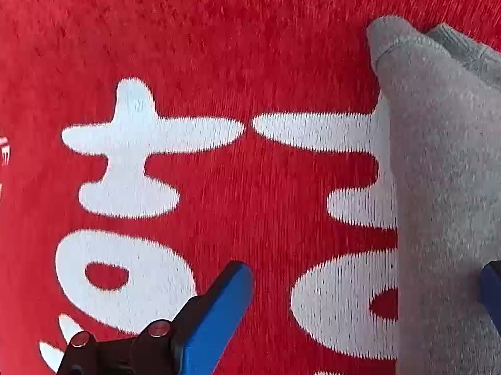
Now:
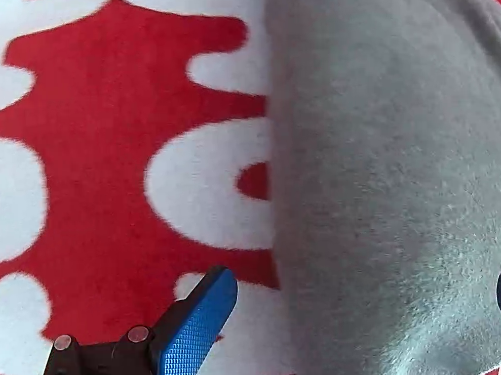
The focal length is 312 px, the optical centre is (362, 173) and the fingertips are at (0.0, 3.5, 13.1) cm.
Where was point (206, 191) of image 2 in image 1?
[344, 310]
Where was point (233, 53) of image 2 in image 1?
[366, 188]
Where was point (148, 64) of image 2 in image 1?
[289, 198]
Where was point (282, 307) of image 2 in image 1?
out of view
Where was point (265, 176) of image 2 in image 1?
[396, 300]
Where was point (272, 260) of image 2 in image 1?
[395, 367]
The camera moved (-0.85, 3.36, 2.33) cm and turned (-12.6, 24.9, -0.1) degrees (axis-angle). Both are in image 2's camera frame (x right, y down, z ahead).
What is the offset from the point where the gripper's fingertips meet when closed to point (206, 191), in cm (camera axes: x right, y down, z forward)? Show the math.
In image 1: (344, 310)
Lens distortion: too large to triangulate
Depth ~ 13.3 cm
Right of the camera ~ -7.3 cm
Down from the camera ~ 0.8 cm
From the fingertips = (right, down, depth) - fingertips = (-7.3, 0.8, 13.3) - (0.0, 3.5, 13.1) = (-7.3, -2.7, 0.2) cm
Between the fingers? no
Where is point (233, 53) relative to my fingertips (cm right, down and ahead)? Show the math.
In image 1: (366, 188)
Lens distortion: too large to triangulate
Depth ~ 14.8 cm
Right of the camera ~ -7.0 cm
Down from the camera ~ -6.4 cm
From the fingertips = (right, down, depth) - fingertips = (-7.0, -6.4, 14.8) - (0.0, 3.5, 13.1) = (-7.0, -9.9, 1.7) cm
Between the fingers? no
